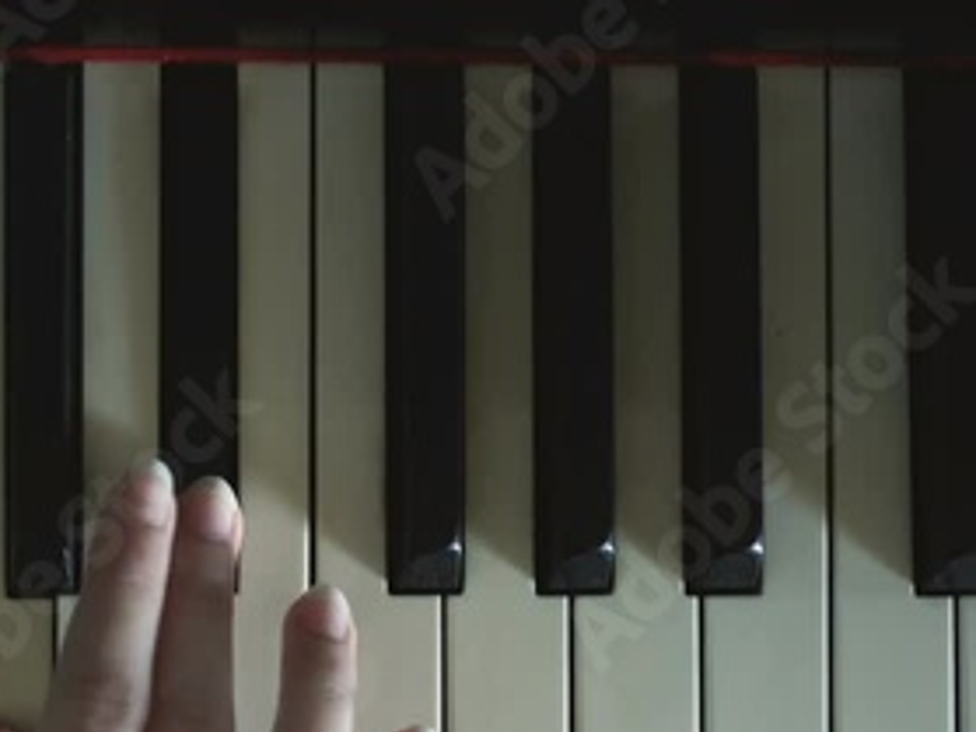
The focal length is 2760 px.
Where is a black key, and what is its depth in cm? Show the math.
Location: (47, 323)
Endpoints: (40, 597), (47, 71)
Span in pixels = √((47 − 40)² + (597 − 71)²) = 526 px
True span ≈ 9.5 cm
Depth = focal length × true span ÷ span in pixels = 2760 × 9.5 ÷ 526 = 49.8 cm
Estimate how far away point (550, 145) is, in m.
0.503
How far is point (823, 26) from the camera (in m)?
0.494
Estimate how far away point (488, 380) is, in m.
0.504
